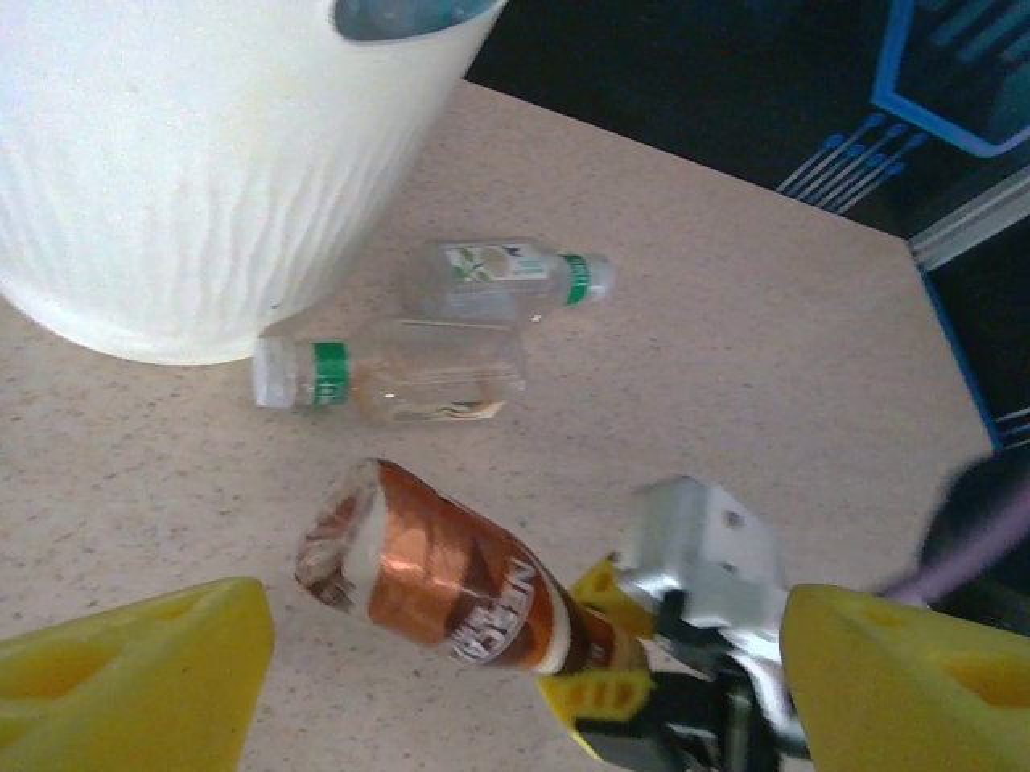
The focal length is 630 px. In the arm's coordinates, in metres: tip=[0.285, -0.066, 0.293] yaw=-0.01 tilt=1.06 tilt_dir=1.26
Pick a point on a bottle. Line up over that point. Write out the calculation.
Bottle: pixel (406, 370)
Spot straight below the gripper: (260, 696)
Error right in the picture ≈ 0.041 m
Error up in the picture ≈ 0.174 m
Picture right, in the arm's axes = (cos(yaw), sin(yaw)) = (cos(-0.01), sin(-0.01)) = (1.000, -0.010)
Picture up, in the arm's axes = (-sin(yaw), cos(yaw)) = (0.010, 1.000)
Move = error right × picture right + error up × picture up = 0.041 × (1.000, -0.010) + 0.174 × (0.010, 1.000) = (0.043, 0.174) m
New position = tip + move = (0.285, -0.066) + (0.043, 0.174) = (0.328, 0.108) m
Distance to move = √(0.043² + 0.174²) = 0.179 m
Lined up already (within 0.02 m)? 0.179 ≥ 0.02, so no
